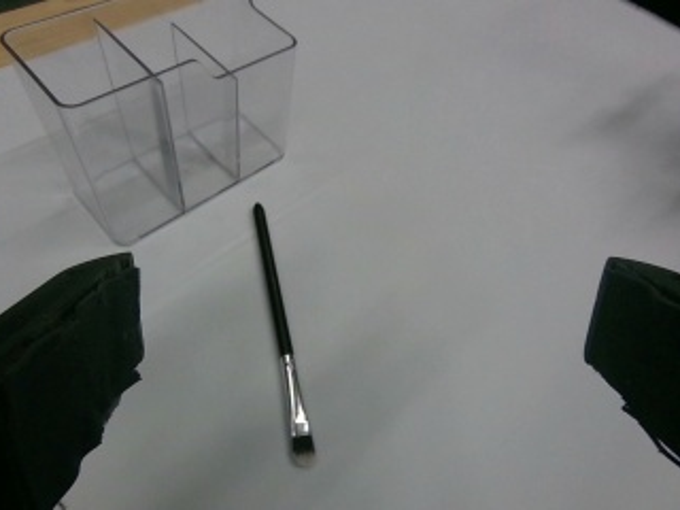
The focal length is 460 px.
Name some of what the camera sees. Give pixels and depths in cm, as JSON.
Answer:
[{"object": "makeup brush", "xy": [281, 332], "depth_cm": 24.7}]

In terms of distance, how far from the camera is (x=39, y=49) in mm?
213

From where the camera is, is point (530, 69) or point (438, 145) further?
point (530, 69)

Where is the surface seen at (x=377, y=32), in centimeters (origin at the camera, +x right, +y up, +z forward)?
(3.4, 20.2, 42.0)

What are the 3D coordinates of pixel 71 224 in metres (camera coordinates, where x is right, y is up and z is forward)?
(-0.158, 0.018, 0.263)

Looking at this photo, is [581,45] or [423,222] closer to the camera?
[423,222]

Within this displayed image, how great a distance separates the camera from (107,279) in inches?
2.98

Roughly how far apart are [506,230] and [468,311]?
0.07 metres

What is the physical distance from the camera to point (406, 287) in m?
0.28

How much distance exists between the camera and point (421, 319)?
0.883 ft

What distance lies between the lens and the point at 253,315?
0.827 feet

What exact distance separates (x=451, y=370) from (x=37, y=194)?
0.865ft

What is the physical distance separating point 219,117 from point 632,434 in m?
0.28

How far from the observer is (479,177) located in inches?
13.40

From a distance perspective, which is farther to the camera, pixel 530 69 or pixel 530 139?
pixel 530 69

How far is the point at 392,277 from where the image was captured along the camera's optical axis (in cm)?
28.1

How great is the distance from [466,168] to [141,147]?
0.23 meters

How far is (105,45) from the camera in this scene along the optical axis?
0.23m
